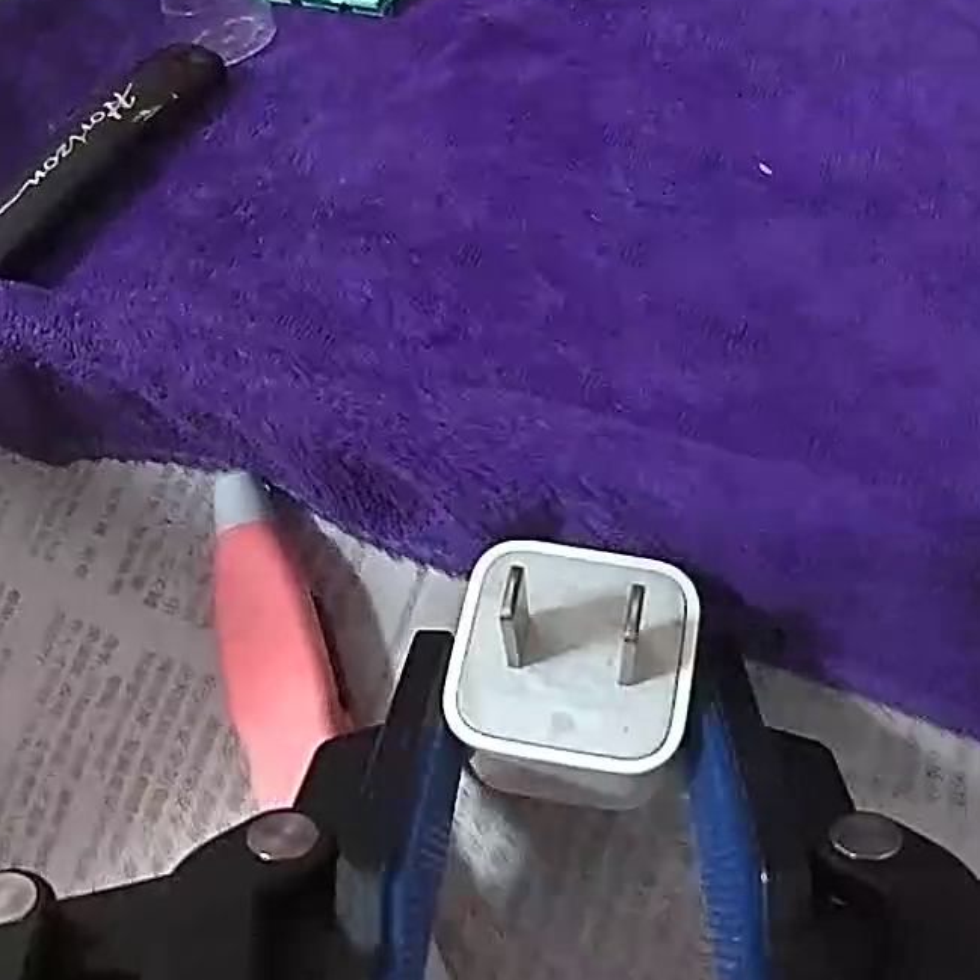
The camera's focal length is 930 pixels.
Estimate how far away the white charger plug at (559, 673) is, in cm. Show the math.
Actual span ≈ 2.8 cm
Endpoints: (451, 654), (693, 697)
Apparent span = √((693 − 451)² + (697 − 654)²) = 246 px
Depth = focal length × actual span / apparent span = 930 × 2.8 / 246 = 10.6 cm
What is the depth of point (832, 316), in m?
0.156
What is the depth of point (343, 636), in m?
0.134
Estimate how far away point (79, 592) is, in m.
0.140
